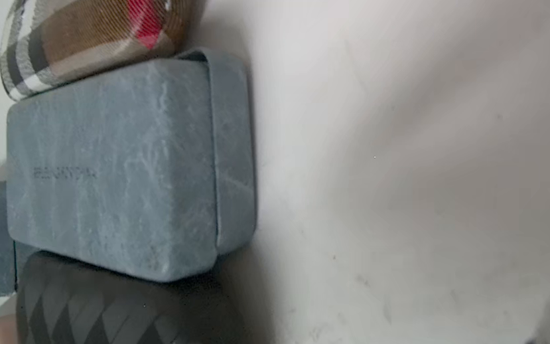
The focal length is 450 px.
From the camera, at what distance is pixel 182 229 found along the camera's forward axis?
0.483 feet

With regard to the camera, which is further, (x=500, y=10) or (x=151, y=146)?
(x=151, y=146)

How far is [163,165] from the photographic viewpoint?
145 mm

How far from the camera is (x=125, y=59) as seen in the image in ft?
0.573

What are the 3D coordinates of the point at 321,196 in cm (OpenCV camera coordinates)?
(1.5, 0.6, 13.9)

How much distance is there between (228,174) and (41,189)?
104mm

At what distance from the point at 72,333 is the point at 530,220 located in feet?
0.528

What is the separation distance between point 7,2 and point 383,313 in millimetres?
375

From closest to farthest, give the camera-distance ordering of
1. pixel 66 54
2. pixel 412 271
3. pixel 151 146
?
pixel 412 271 → pixel 151 146 → pixel 66 54

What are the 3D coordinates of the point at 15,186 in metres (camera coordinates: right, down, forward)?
(-0.123, 0.005, 0.242)

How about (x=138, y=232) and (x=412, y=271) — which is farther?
(x=138, y=232)

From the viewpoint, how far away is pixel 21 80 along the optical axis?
227 millimetres

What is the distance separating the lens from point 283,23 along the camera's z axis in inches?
5.83

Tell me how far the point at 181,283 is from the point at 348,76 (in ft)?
0.267

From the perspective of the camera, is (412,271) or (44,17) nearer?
(412,271)

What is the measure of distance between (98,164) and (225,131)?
0.051 metres

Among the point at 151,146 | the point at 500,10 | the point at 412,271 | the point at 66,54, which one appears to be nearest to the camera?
the point at 500,10

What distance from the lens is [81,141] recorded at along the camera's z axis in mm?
182

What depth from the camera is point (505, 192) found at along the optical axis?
0.097m

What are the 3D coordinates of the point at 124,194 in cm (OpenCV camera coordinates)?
(-4.8, 0.6, 16.1)

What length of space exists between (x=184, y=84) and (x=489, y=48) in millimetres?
93

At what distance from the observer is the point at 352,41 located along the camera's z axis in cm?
12.7

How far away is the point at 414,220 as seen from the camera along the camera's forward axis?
11.5 centimetres
